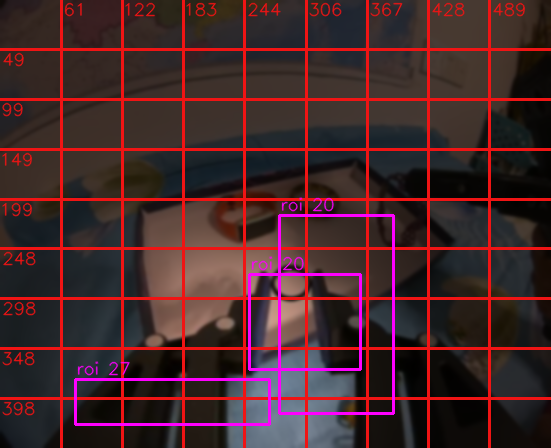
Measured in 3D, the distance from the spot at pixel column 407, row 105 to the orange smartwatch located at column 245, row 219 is 45.3 cm.
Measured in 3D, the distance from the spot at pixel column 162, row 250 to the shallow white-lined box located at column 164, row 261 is 1.5 cm.
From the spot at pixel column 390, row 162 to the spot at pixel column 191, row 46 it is 37.5 cm.
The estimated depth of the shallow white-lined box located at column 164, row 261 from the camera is 21.0 cm.
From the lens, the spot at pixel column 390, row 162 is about 38.7 cm away.
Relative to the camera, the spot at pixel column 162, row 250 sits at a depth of 21.9 cm.
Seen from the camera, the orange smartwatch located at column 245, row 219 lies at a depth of 22.3 cm.
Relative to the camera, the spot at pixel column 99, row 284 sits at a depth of 18.1 cm.
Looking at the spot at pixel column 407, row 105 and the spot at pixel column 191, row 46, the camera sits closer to the spot at pixel column 191, row 46.
